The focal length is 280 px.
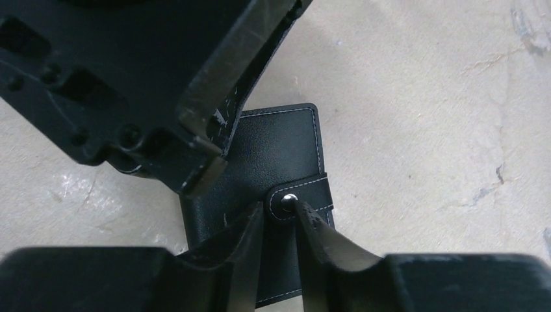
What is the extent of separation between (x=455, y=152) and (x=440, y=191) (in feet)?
0.10

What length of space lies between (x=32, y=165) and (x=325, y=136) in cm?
16.3

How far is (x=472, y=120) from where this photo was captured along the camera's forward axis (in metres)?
0.20

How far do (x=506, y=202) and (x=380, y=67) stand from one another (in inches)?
5.52

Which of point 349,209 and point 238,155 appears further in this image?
point 349,209

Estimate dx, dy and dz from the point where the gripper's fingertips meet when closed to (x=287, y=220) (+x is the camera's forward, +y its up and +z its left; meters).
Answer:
(0.000, -0.005, -0.005)

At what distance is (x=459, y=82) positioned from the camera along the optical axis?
0.20 meters

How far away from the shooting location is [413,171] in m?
0.19

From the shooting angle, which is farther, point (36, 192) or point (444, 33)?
point (444, 33)

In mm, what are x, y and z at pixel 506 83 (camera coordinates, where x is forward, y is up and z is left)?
(209, 57, -170)

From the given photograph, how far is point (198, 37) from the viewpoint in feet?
0.15

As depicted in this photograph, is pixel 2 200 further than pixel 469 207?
No

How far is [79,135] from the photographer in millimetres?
52

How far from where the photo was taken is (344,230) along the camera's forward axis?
181mm

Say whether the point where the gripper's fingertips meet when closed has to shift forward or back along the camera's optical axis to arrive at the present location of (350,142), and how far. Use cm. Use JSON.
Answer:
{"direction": "forward", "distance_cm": 3.4}

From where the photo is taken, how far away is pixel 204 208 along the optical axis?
5.62 inches

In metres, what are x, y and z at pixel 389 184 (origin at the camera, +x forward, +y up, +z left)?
(0.188, -0.016, -0.073)

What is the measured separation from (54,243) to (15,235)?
0.02 metres

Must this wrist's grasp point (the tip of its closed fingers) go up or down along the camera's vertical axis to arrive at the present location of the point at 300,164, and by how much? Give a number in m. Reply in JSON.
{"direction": "up", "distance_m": 0.024}

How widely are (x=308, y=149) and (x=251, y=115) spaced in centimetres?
3.7

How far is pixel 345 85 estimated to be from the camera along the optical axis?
18.2 cm

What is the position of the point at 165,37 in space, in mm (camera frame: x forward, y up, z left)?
(46, 20, 19)

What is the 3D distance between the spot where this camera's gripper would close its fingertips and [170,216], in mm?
62

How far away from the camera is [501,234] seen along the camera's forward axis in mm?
208

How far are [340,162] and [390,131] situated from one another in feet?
0.14
